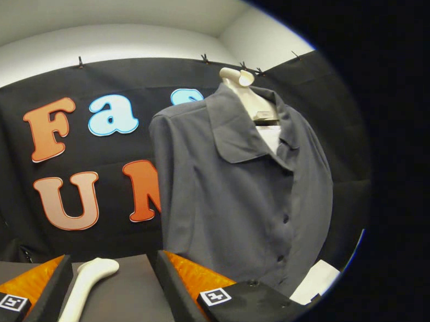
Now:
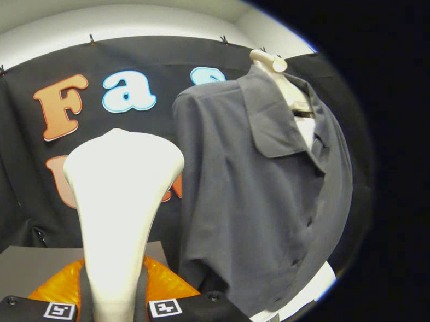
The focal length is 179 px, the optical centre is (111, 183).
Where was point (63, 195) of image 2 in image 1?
[50, 216]
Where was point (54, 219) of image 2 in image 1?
[41, 239]
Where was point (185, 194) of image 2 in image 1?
[162, 200]
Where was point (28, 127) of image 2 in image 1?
[17, 147]
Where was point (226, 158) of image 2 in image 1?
[194, 167]
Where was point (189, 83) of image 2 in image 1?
[167, 105]
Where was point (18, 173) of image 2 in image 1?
[6, 193]
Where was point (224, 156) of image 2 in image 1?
[191, 165]
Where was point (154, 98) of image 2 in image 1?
[136, 121]
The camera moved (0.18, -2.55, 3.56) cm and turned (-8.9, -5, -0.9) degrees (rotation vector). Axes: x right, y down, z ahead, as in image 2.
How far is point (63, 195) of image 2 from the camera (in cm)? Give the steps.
In image 1: (50, 216)
Lens distortion: too large to triangulate
Depth ≈ 91.7 cm
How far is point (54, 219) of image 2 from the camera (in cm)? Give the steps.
In image 1: (41, 239)
Lens distortion: too large to triangulate
Depth ≈ 100.4 cm
